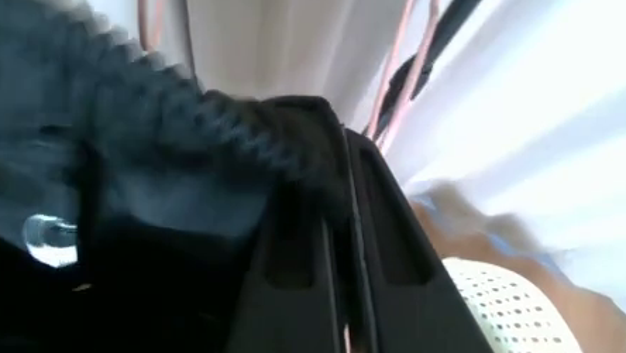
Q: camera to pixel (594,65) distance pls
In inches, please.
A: 25.2
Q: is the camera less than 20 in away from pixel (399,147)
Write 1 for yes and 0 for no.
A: 0
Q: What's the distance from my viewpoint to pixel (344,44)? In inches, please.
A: 36.2
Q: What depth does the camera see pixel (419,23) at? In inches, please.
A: 27.2
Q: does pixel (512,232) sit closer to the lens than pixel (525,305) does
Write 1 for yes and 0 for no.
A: 0
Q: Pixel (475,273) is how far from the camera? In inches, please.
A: 40.5
